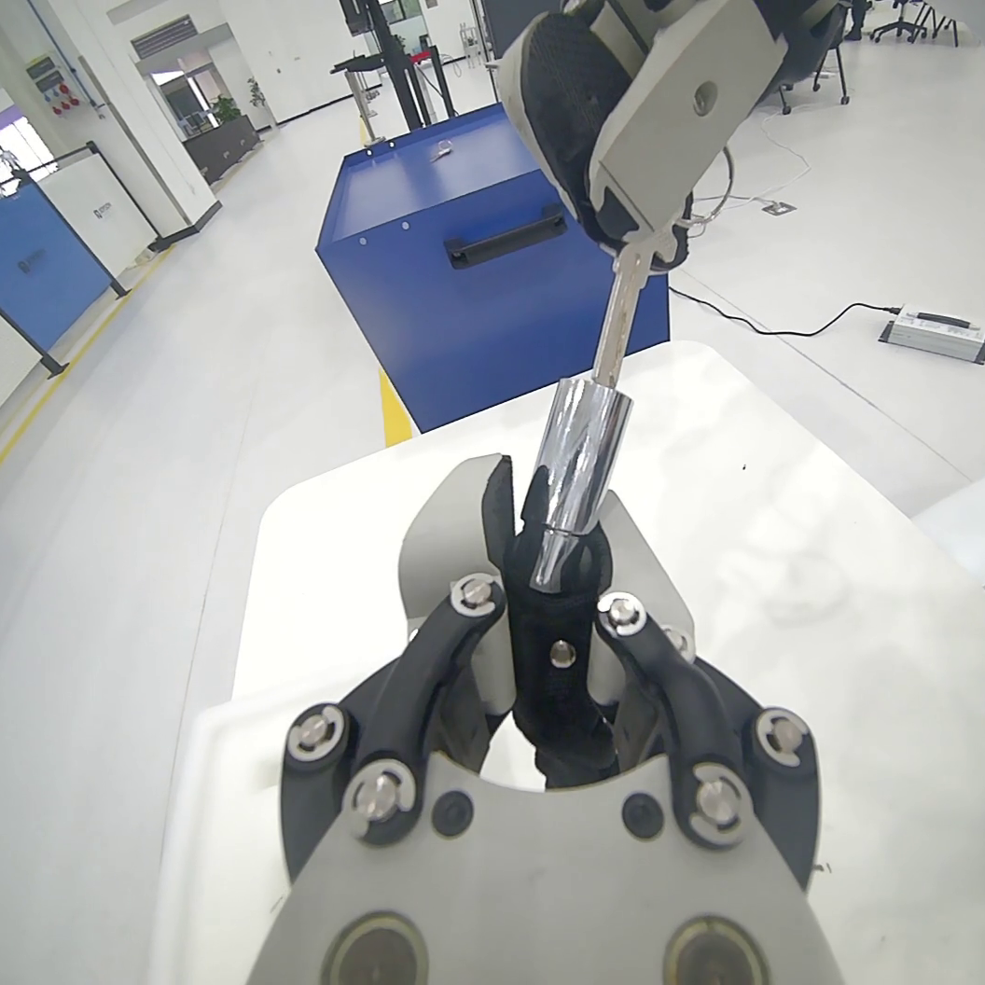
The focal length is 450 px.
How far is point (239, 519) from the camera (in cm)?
150.1
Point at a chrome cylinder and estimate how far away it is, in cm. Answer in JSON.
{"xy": [575, 465], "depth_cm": 11.3}
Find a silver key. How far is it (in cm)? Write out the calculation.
Pixel: (623, 312)
Opposite edges: (604, 385), (637, 247)
Size in the image = sqrt((637 - 604)^2 + (385 - 247)^2) = 142 px
Actual size: about 3.6 cm
Depth = focal length * actual size / size in the image = 450 * 3.6 / 142 = 11.4 cm
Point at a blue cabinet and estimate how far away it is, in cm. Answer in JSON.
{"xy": [484, 233], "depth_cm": 50.4}
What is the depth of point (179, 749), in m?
1.022
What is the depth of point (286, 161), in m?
5.186
